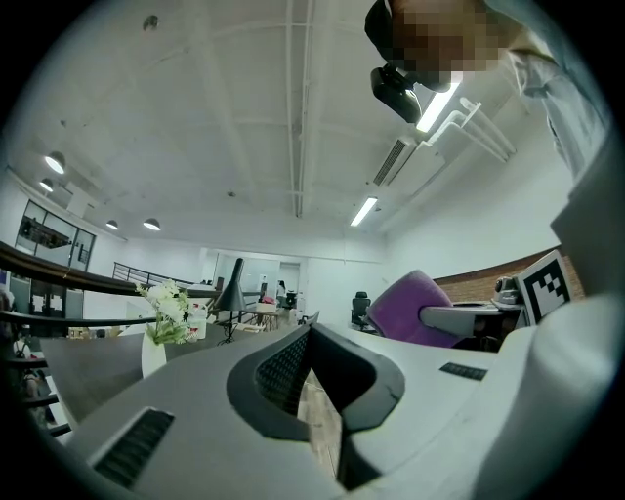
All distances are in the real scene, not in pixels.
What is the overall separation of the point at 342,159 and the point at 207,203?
13.800ft

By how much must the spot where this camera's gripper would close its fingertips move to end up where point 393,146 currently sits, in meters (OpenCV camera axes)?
(1.046, -1.372, 1.425)

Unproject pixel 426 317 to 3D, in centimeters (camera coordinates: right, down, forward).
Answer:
(14.4, 8.8, 14.7)

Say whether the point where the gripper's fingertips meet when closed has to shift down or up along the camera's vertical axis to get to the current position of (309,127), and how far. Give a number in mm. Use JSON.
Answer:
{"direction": "up", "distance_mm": 1840}

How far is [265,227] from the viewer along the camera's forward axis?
4.283m

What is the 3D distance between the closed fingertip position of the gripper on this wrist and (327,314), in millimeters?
4351

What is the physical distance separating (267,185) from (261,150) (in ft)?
3.338

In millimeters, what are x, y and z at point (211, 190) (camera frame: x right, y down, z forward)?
(-2817, -1611, 3486)

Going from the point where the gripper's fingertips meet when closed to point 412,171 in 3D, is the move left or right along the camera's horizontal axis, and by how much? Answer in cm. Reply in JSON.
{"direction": "right", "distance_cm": 150.0}

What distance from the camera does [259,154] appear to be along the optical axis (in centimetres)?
254.2

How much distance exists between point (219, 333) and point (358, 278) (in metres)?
3.978

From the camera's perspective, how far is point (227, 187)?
3.410m

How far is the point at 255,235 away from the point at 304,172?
243.3cm

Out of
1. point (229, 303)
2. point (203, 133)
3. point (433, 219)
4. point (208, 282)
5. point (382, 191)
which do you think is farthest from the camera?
point (208, 282)

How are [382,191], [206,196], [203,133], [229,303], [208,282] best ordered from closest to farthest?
[229,303]
[203,133]
[382,191]
[206,196]
[208,282]

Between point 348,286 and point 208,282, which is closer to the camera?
point 348,286

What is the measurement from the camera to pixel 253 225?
4244mm

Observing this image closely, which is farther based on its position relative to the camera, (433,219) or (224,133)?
(433,219)

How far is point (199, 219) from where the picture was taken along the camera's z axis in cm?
402.1

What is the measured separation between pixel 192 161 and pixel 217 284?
3344mm

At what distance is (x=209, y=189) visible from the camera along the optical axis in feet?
11.261

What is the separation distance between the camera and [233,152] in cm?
233.1

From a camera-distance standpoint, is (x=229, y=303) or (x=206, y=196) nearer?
(x=229, y=303)

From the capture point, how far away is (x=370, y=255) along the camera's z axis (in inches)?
172.73

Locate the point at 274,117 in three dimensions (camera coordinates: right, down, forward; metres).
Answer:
(-0.584, -2.068, 1.821)

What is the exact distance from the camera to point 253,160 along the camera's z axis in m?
2.674

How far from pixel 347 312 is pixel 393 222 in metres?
2.977
